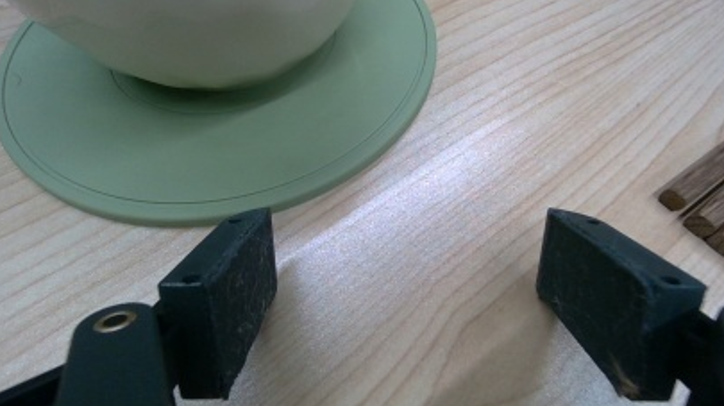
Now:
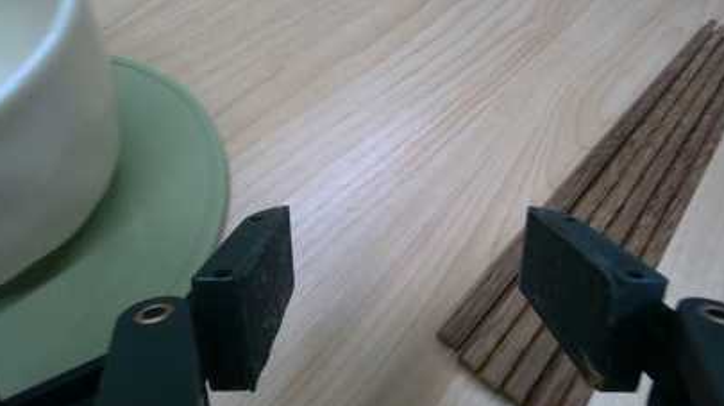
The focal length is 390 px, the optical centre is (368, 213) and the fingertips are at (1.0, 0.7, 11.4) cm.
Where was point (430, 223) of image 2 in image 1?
[644, 103]
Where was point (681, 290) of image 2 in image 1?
out of view
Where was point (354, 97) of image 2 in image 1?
out of view
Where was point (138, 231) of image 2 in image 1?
[358, 68]
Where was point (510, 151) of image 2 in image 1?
out of view
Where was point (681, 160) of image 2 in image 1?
out of view
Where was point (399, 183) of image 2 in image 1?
[607, 65]
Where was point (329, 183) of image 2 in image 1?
[533, 57]
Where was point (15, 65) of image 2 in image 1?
out of view
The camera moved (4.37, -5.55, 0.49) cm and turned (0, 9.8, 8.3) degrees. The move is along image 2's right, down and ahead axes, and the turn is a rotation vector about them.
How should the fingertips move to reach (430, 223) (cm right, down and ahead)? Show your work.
In image 1: (644, 103)
Lens distortion: small
Corrected for the turn = (644, 103) rotated by (0, -9.8, -8.3) degrees = (538, 83)
Shift in y = 83 − 223 = -140 px
Pixels from centre = 83 − 213 = -130 px
Depth = (focal length × move down − pixels from centre × move ahead) / shift = (390 × (-5.55) − (-130) × 0.49) / (-140) = (-2164.5 − (-63.7)) / (-140) = -2100.8 / (-140) = 15.0 cm
Right of the camera = (x − centre x) × depth / focal length = (430 − 368) × 15.0 / 390 = 2.4 cm
Down from the camera = (y − centre y) × depth / focal length = (223 − 213) × 15.0 / 390 = 0.4 cm
Offset = (right, down, depth) − fingertips = (2.4, 0.4, 15.0) − (1.0, 0.7, 11.4) = (1.4, -0.3, 3.6) cm
Is that point where the fingertips would close? no
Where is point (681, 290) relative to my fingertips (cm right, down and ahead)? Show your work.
In image 1: out of view, so can't triangulate
Estimated depth ≈ 14.1 cm
Right of the camera ≈ 11.5 cm
Down from the camera ≈ 2.8 cm
Offset = (right, down, depth) − fingertips = (11.5, 2.8, 14.1) − (1.0, 0.7, 11.4) = (10.5, 2.1, 2.7) cm
Is that point where the fingertips would close? no
